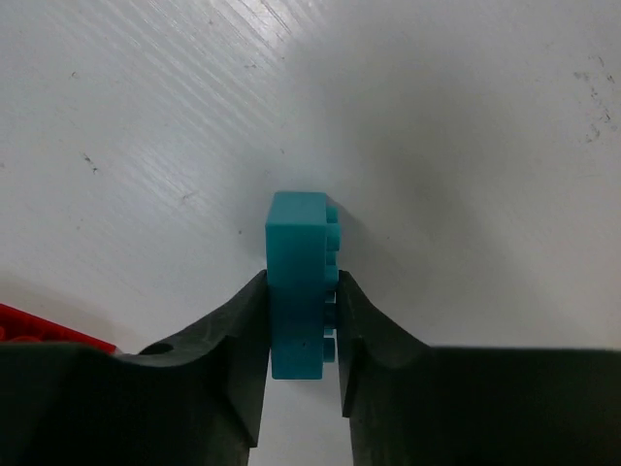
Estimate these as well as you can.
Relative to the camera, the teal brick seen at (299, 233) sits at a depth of 0.119m.
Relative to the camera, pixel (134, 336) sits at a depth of 0.173m.
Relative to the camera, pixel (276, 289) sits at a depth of 0.126m.
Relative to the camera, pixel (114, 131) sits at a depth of 0.135m.
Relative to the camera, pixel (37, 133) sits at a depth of 0.136m.
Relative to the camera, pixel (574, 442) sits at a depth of 0.029m.
